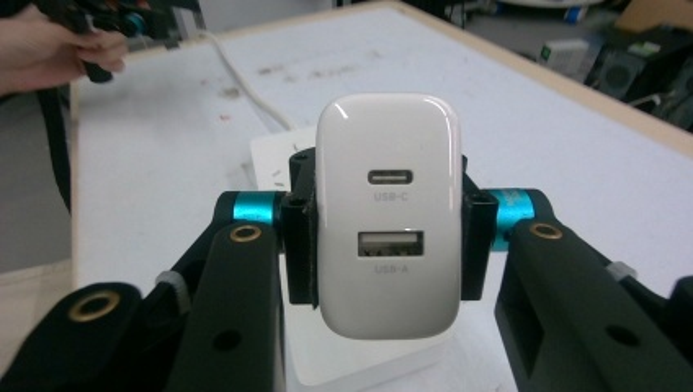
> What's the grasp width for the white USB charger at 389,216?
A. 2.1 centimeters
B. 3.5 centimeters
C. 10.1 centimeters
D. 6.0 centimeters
B.
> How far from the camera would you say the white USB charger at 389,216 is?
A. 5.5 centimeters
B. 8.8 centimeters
B.
